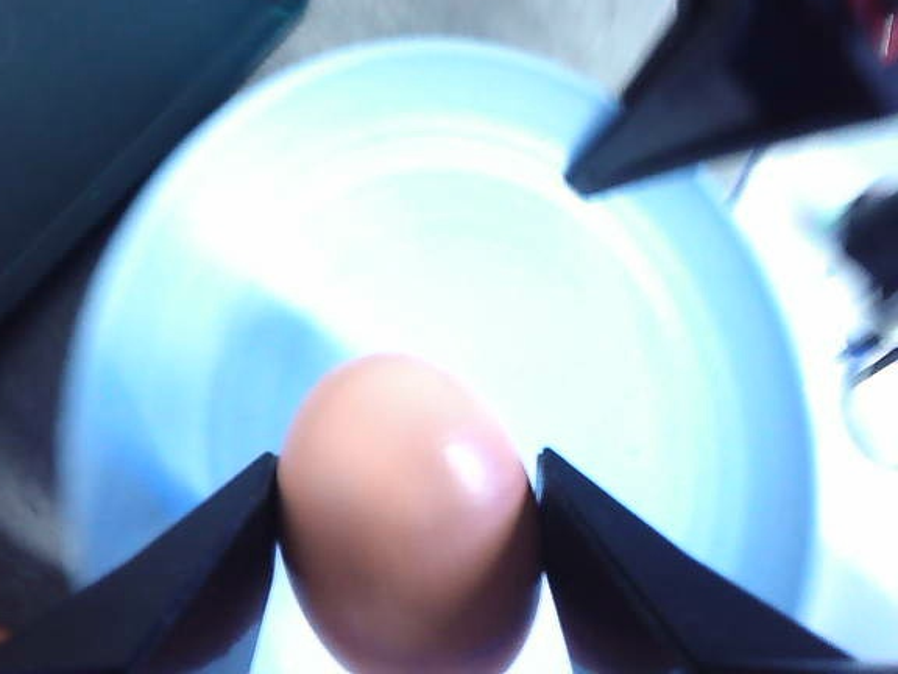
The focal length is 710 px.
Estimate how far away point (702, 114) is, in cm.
18.3
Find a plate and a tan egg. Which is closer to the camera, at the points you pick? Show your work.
Plate: at (373, 202), depth ≈ 20.2 cm
Tan egg: at (410, 514), depth ≈ 9.3 cm
Comparison: 9.3 < 20.2
Closer to the camera: tan egg
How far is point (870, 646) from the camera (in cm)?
31.5
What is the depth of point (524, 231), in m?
0.22
